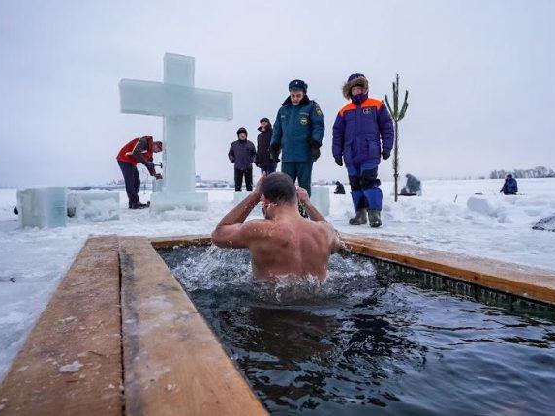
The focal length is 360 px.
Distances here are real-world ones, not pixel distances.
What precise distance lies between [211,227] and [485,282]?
156 inches

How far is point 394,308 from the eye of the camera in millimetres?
2075

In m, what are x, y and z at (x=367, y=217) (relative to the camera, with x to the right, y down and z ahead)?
(1.49, 0.15, 6.15)

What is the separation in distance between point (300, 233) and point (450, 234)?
3446mm

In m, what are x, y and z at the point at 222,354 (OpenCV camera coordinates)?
(-0.15, 0.40, 0.99)

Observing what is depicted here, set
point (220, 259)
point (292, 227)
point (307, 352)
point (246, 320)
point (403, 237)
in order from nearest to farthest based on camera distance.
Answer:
point (307, 352) < point (246, 320) < point (292, 227) < point (220, 259) < point (403, 237)

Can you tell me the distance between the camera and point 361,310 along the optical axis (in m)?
2.03

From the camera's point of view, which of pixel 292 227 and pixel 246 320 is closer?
pixel 246 320

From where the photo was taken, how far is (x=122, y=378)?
34.7 inches

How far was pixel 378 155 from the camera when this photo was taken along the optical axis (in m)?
5.52

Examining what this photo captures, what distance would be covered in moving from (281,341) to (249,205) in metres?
1.11

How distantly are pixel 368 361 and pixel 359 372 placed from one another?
110 millimetres

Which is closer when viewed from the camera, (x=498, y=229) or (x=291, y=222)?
(x=291, y=222)

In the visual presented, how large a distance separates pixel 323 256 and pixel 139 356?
1.52 m

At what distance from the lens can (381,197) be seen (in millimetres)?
5654

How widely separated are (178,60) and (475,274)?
695 cm

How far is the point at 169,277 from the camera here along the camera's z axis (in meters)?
1.91

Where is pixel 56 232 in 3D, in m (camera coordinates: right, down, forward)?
(-3.00, 0.34, 4.75)

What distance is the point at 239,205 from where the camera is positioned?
2.47 metres

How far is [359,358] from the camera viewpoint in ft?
4.63

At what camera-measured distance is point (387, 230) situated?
529 centimetres

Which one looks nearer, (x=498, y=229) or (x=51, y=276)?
(x=51, y=276)

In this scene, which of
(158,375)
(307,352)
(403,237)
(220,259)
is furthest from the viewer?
(403,237)
